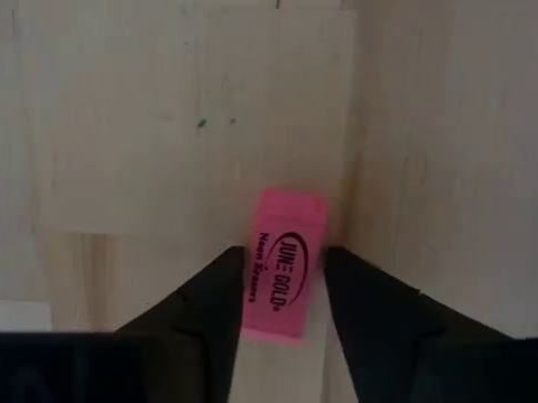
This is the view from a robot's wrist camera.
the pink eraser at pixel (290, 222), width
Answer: 0.7 inches
